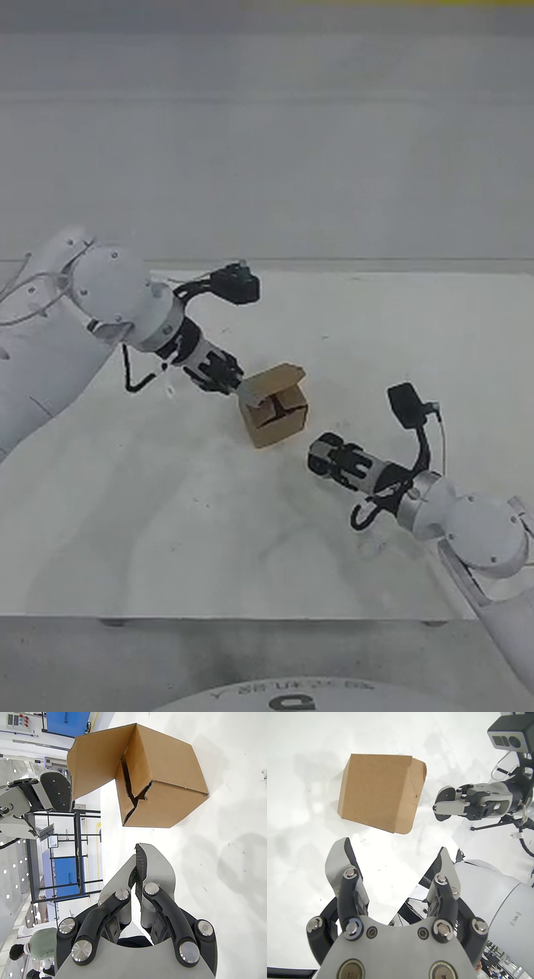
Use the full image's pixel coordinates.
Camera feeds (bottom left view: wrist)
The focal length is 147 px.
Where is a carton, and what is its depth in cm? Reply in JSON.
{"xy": [156, 789], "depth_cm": 14.0}
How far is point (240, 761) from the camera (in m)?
0.13
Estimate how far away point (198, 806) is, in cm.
18.2
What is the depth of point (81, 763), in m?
0.15
